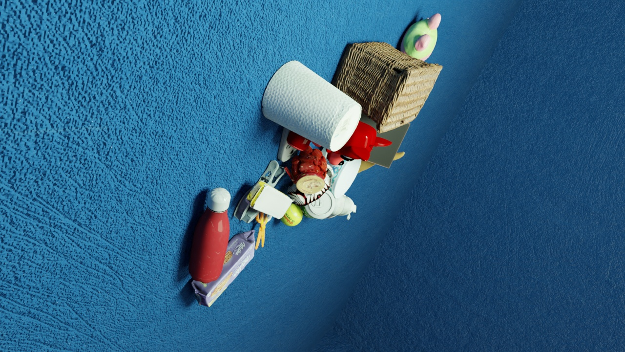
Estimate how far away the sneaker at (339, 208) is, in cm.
142.6
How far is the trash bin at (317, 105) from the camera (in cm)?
89.4
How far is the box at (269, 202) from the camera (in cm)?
107.6
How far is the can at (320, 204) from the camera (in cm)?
129.3
